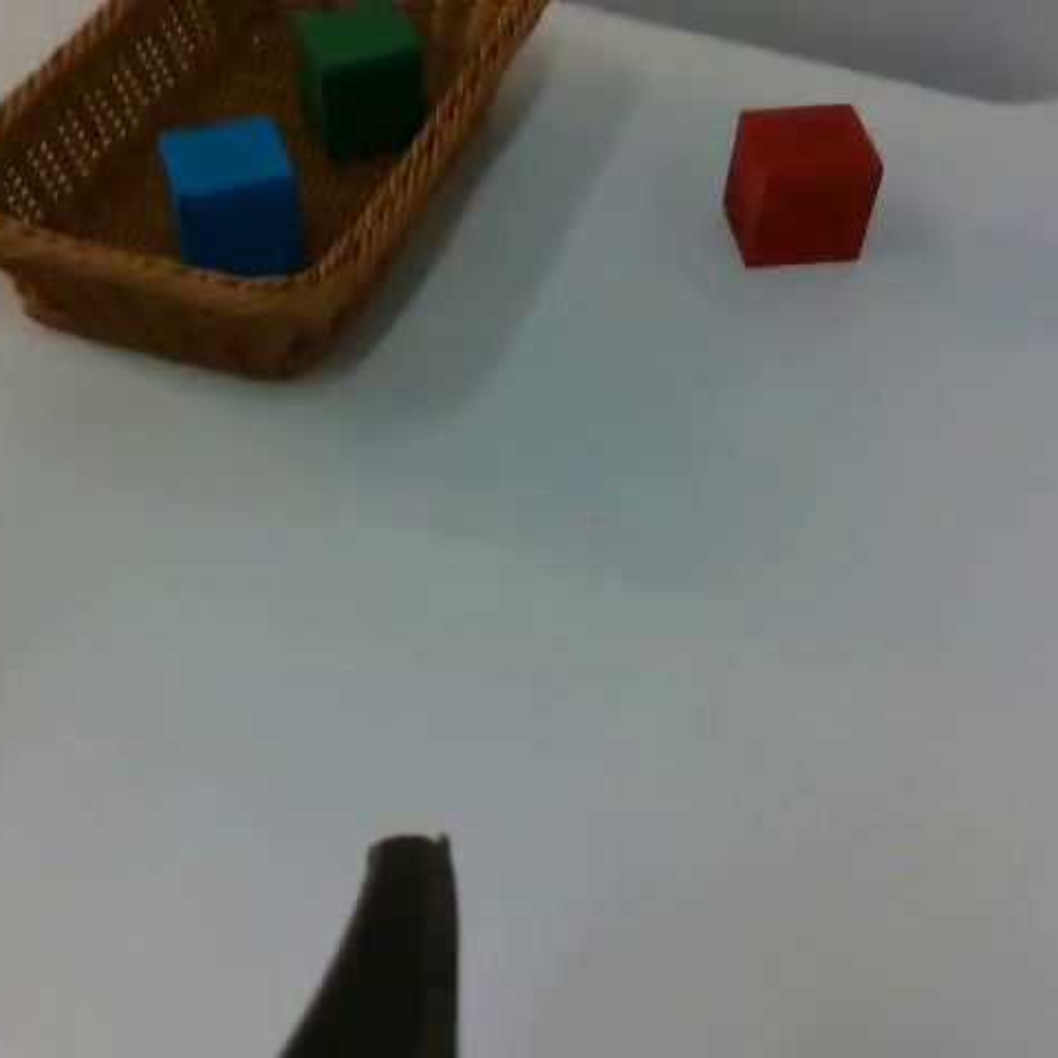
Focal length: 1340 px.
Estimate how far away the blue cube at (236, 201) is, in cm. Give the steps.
Physical size ~ 5.2 cm
Endpoints: (172, 212), (296, 191)
Size in the image = sqrt((296 - 172)**2 + (212 - 191)**2) = 126 px
Depth = focal length * physical size / size in the image = 1340 * 5.2 / 126 = 55.3 cm
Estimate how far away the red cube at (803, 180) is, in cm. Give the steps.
Physical size ~ 6.6 cm
Endpoints: (799, 109), (809, 263)
Size in the image = sqrt((809 - 799)**2 + (263 - 109)**2) = 154 px
Depth = focal length * physical size / size in the image = 1340 * 6.6 / 154 = 57.4 cm
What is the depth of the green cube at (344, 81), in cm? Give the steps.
Physical size ~ 5.9 cm
Endpoints: (300, 85), (421, 76)
Size in the image = sqrt((421 - 300)**2 + (85 - 76)**2) = 121 px
Depth = focal length * physical size / size in the image = 1340 * 5.9 / 121 = 65.3 cm
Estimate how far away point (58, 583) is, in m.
0.50
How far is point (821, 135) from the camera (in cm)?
57.9
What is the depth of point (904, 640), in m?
0.47
